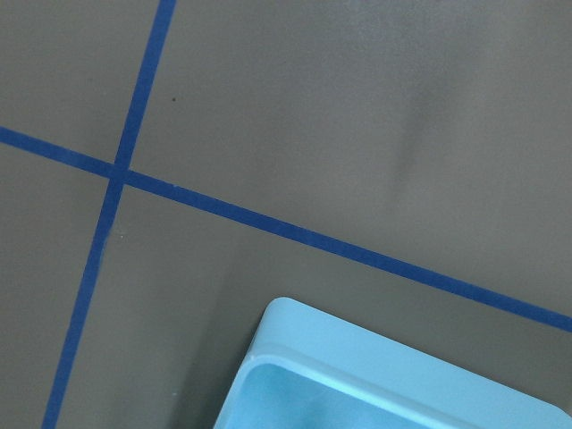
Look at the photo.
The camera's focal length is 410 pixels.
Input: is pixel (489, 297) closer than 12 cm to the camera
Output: no
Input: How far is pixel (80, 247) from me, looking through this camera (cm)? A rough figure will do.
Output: roughly 30 cm
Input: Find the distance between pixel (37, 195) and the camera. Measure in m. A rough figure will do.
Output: roughly 0.29 m
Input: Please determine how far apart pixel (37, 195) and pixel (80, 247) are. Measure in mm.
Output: roughly 48 mm
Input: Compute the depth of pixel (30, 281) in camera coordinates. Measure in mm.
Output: roughly 304 mm
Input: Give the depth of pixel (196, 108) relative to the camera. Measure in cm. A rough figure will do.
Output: roughly 28 cm
